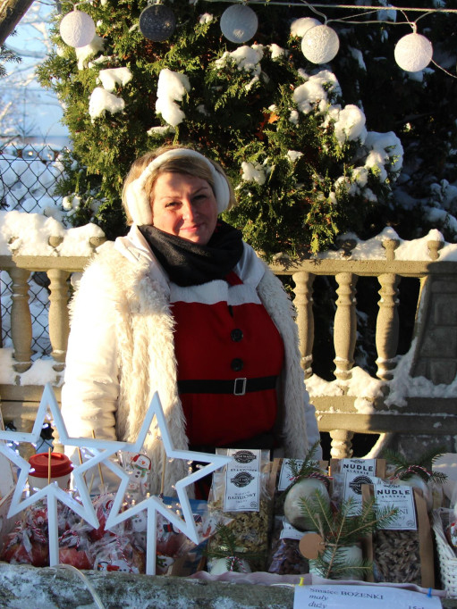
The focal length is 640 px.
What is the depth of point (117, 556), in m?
1.421
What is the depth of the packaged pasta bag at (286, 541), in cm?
143.8
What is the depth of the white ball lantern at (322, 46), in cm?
303.7
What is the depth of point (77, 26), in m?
3.012
